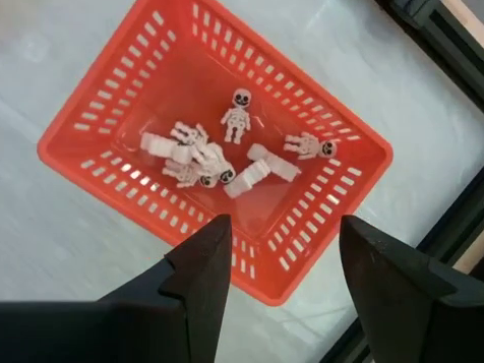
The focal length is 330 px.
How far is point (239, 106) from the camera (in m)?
0.211
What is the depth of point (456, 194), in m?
0.254
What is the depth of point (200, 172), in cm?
21.0
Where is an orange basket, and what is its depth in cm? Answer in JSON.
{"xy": [184, 53], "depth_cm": 21.0}
